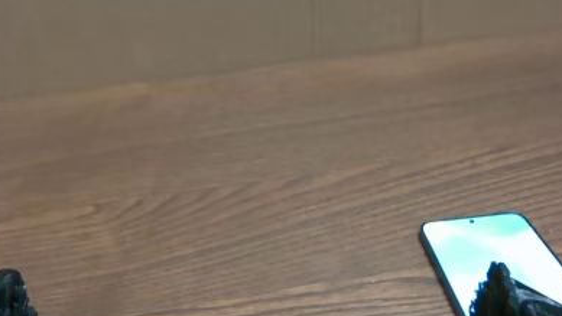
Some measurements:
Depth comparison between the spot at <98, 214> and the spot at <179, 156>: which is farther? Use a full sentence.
Looking at the spot at <98, 214> and the spot at <179, 156>, the one further back is the spot at <179, 156>.

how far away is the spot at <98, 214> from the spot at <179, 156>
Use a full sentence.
The distance from the spot at <179, 156> to the spot at <98, 214> is 10cm.

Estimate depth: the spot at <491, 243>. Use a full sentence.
Relative to the camera, the spot at <491, 243> sits at a depth of 32cm.

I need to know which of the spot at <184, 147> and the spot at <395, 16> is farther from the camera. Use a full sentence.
Comparing the spot at <395, 16> and the spot at <184, 147>, the more distant object is the spot at <395, 16>.

